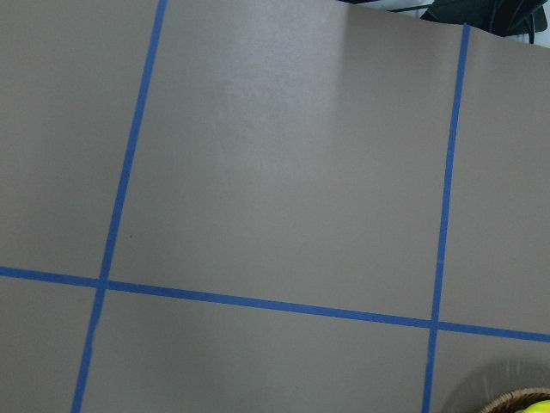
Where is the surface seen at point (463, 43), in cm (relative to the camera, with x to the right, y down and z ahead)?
(25.5, -21.9, 53.5)

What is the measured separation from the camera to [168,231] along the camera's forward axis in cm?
46.1

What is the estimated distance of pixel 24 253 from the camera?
0.438 meters

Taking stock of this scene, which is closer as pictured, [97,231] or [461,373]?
[97,231]

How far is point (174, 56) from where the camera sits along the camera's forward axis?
0.480 m

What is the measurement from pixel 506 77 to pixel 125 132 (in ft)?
1.655

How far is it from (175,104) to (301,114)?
153 millimetres

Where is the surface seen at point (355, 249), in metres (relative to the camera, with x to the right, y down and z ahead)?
(0.099, 0.055, 0.490)

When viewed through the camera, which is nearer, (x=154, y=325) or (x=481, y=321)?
(x=154, y=325)

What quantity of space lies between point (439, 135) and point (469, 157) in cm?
5.0

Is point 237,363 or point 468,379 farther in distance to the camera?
point 468,379

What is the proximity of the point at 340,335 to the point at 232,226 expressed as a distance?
18.5cm

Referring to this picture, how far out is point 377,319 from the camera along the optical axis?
48.6cm

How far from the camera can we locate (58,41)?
463mm

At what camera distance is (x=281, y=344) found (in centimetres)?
46.8

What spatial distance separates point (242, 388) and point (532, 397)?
13.70 inches

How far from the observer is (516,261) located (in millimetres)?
518

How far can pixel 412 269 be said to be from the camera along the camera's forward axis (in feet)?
1.633

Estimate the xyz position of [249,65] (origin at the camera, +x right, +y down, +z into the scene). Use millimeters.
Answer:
(-32, -173, 492)

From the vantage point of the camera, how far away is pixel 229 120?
1.583ft

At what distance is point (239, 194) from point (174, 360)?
20.3cm
